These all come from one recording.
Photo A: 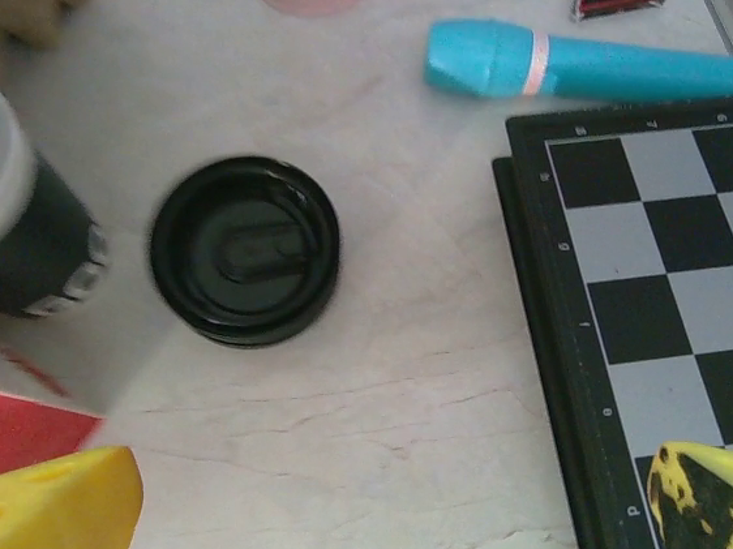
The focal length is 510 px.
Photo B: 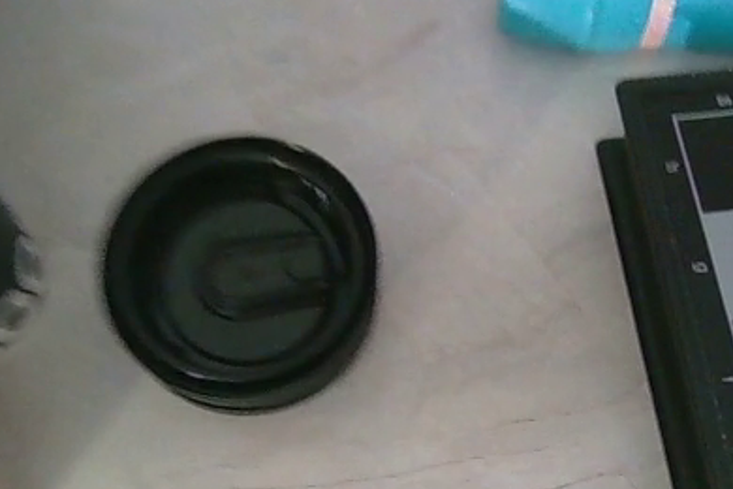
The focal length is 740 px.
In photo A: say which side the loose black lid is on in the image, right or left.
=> left
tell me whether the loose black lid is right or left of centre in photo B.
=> left
